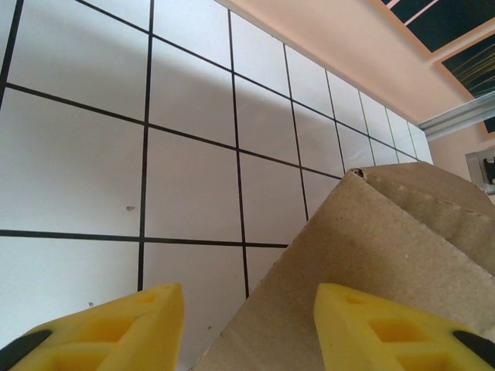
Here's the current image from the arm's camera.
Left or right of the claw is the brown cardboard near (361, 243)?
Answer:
right
